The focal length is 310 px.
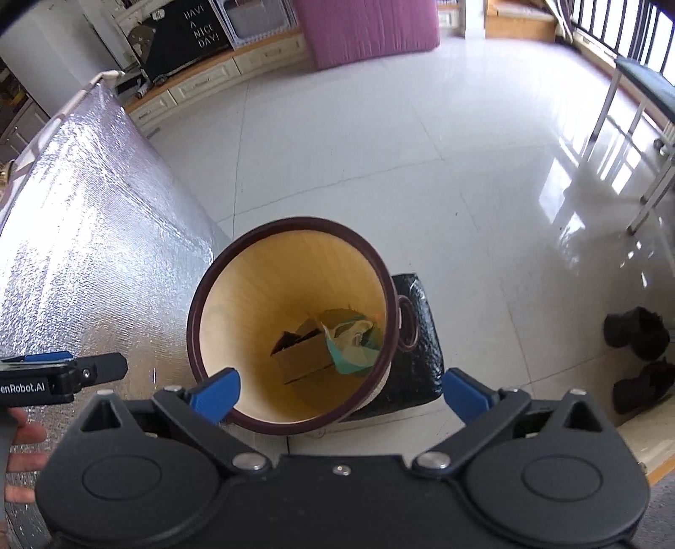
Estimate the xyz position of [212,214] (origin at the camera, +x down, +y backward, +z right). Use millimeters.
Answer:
(-314, -1149, -527)

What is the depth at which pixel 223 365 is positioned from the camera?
37.7 centimetres

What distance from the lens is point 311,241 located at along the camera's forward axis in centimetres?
39.2

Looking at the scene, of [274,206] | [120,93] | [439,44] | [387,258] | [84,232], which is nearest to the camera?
[84,232]

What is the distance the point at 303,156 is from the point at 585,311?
3.749 feet

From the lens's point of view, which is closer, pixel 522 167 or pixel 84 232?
pixel 84 232

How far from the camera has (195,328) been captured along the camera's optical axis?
0.354 metres

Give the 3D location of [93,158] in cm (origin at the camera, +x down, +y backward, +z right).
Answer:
(-19.3, -31.0, -35.9)

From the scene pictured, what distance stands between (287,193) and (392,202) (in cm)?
38.5

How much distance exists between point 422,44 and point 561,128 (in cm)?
90.8

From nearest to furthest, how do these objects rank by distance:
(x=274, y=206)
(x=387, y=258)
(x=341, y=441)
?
(x=341, y=441), (x=387, y=258), (x=274, y=206)

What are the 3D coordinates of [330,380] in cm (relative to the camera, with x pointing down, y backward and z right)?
(12.3, -43.4, -2.0)

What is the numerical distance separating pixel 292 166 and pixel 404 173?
17.31 inches

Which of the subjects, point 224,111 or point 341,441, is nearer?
point 341,441

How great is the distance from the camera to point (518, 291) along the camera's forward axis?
31.12 inches

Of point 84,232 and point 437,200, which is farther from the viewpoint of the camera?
point 437,200

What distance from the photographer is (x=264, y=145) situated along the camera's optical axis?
4.107ft

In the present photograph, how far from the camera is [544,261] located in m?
0.806

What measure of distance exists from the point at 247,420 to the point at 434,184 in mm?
941

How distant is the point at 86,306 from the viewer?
0.924 feet

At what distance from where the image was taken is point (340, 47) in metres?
1.305

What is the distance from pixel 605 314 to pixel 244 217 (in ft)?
4.150

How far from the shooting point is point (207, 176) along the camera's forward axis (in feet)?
4.137
